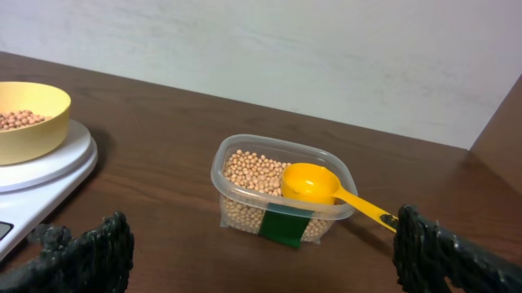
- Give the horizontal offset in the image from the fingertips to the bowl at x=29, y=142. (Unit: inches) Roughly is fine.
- 9 in to the left.
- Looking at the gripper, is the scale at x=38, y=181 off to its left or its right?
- Left.
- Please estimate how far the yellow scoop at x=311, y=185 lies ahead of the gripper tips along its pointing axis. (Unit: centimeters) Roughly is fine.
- 18 cm.
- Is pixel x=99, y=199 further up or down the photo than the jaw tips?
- Up.
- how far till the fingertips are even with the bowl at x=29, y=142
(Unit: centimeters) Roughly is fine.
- 16 cm.
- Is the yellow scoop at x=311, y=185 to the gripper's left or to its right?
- Right.
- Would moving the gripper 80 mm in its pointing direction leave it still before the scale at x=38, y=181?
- Yes.
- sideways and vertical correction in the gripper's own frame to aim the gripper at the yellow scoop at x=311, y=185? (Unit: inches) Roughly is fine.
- 2 in to the right, then 4 in down.
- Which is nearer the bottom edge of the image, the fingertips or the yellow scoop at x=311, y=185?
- The fingertips.
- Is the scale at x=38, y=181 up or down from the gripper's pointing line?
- Down.
